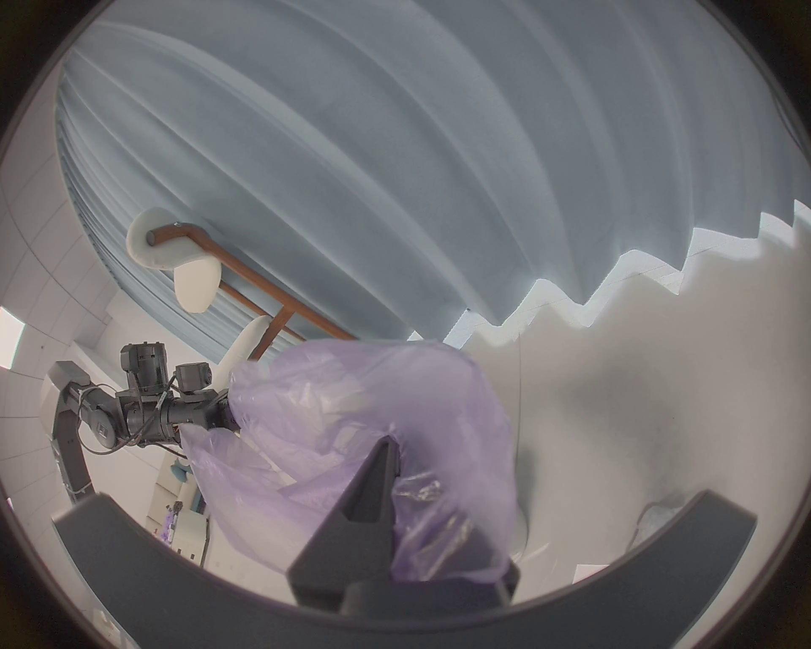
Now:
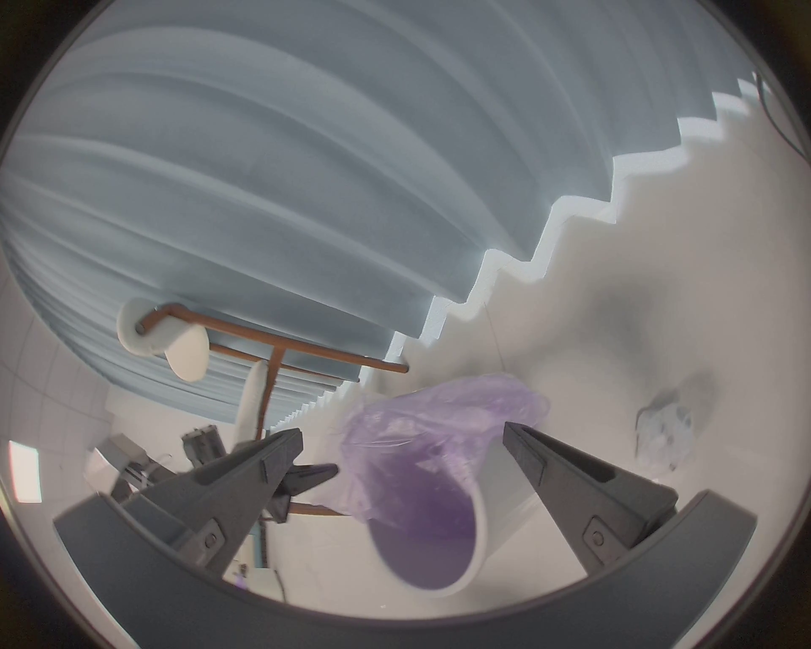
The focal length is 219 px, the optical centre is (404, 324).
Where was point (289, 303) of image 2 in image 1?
[315, 266]
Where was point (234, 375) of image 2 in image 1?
[235, 321]
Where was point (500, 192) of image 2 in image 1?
[578, 222]
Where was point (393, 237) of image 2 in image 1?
[451, 230]
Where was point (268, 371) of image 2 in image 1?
[269, 329]
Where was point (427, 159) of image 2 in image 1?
[519, 158]
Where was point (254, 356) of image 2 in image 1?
[260, 309]
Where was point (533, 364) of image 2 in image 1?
[554, 416]
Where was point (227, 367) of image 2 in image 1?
[231, 310]
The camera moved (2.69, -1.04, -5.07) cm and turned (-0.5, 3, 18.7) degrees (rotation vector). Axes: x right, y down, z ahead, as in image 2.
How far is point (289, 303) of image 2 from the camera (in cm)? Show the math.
Same point in image 1: (315, 266)
Lens distortion: small
With the camera's turn undone = (315, 266) rotated by (0.5, -3, -18.7) degrees = (287, 297)
Disparity in y = 297 - 303 = -6 px, too small to triangulate
Estimated depth ≈ 56.1 cm
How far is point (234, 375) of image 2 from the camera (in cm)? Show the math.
Same point in image 1: (235, 321)
Lens distortion: too large to triangulate
Estimated depth ≈ 86.7 cm
